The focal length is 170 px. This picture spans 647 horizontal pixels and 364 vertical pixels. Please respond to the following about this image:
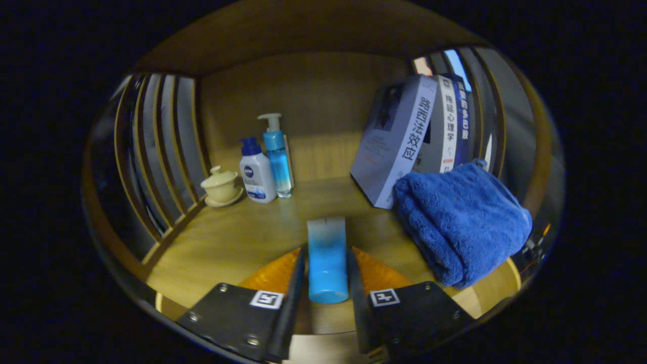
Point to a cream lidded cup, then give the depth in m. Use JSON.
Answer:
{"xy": [222, 186], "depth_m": 0.264}

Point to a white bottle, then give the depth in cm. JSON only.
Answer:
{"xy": [257, 174], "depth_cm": 26.3}

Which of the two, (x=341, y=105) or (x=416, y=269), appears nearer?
(x=416, y=269)

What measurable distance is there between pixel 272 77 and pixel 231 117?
0.13 m

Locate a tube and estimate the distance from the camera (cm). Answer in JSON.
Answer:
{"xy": [327, 260], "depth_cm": 12.2}

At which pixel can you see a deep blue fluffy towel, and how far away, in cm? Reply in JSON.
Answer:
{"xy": [462, 222], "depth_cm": 11.0}

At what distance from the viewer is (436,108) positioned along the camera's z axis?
18.0 centimetres

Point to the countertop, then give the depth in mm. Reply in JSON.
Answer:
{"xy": [237, 237], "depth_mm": 207}

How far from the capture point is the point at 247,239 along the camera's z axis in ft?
0.67

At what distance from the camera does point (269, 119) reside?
26.1cm

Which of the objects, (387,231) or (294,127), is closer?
(387,231)

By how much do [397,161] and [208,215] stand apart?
1.139 feet

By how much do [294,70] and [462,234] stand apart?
397 millimetres

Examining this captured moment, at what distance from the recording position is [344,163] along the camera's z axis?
1.218 feet

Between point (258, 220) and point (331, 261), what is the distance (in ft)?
0.56

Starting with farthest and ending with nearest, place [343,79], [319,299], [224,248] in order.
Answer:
[343,79] → [224,248] → [319,299]

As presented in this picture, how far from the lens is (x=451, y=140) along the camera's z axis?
18.9 centimetres

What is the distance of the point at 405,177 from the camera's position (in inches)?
7.79

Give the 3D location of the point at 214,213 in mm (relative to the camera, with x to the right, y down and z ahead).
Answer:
(-222, 56, 267)

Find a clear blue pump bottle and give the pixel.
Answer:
[278,156]

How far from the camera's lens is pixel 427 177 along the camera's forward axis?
17.8cm

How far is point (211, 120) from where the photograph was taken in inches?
10.67

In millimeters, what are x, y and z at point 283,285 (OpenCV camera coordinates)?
(-26, 67, 82)
